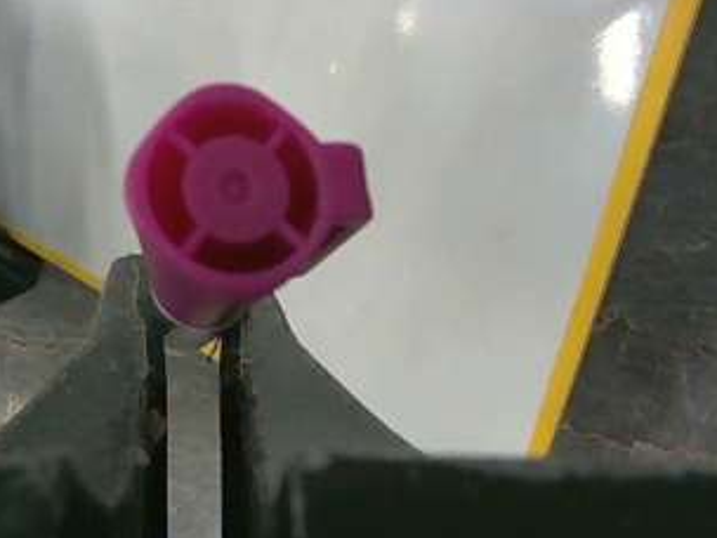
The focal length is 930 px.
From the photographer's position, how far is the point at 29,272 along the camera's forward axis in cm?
40.9

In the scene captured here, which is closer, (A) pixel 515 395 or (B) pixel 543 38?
(B) pixel 543 38

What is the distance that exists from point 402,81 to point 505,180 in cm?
3.9

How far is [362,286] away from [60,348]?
7.12 inches

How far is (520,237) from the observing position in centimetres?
26.1

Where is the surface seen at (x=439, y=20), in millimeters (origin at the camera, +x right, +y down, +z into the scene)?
(21, -65, 242)

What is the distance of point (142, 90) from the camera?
12.26 inches

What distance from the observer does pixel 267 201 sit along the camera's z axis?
7.0 cm

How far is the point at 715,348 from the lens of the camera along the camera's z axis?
1.069 ft

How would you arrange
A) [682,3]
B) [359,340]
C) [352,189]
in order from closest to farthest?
[352,189] < [682,3] < [359,340]

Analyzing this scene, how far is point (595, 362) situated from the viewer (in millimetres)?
338

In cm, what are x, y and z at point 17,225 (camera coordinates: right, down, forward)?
(-15.1, -1.9, 39.3)

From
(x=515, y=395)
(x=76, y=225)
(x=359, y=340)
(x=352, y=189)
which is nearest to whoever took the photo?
(x=352, y=189)

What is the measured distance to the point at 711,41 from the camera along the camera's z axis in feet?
1.08

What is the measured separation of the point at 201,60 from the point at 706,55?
0.569ft

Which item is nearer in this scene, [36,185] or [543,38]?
[543,38]

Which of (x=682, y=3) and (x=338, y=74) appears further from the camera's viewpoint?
(x=338, y=74)

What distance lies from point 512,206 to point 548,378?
0.177 ft

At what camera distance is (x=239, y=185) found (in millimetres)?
69

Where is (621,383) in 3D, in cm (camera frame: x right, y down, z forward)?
(8.7, 3.8, 33.5)

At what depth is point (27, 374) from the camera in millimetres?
421

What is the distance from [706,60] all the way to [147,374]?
0.28m

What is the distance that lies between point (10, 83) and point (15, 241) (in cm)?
8.3
